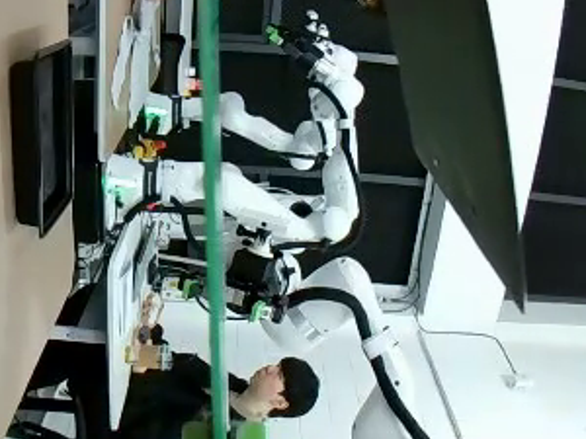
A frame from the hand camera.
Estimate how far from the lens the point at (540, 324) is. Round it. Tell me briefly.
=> Close to 18 ft.
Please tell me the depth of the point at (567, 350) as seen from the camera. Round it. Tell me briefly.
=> About 17 ft.
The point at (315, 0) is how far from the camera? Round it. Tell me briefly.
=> About 15 ft from the camera.
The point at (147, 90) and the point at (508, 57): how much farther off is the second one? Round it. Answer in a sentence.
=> The gap is 6 ft.
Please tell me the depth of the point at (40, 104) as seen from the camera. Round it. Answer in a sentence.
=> Its depth is about 2 ft.
